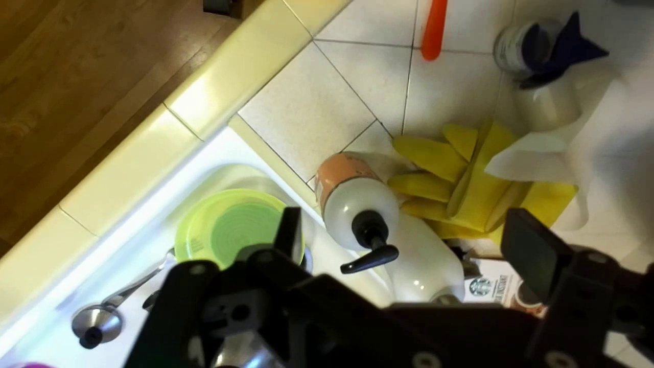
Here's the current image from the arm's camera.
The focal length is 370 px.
Looking through the camera, the small jar at <511, 48> is about 380 mm away.
Of the orange label at <339, 170> and the sink at <128, 225>, the camera is closer to the orange label.
The range from the camera to the coffee box at <493, 280> is 480 mm.
The z-distance from the camera to the green bowl at <246, 233> is 561 mm.
